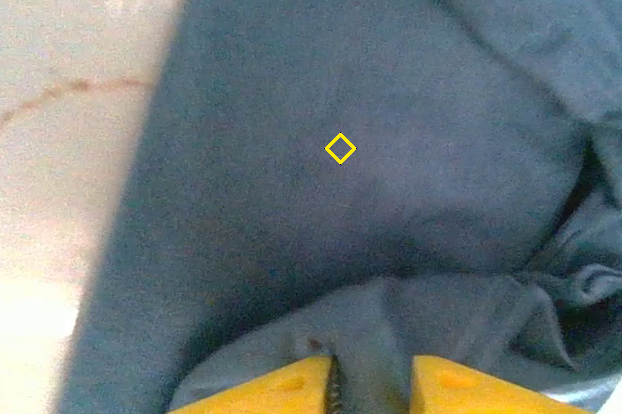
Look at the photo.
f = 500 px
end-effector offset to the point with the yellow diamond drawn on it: 7 millimetres left / 38 millimetres up / 24 millimetres forward.
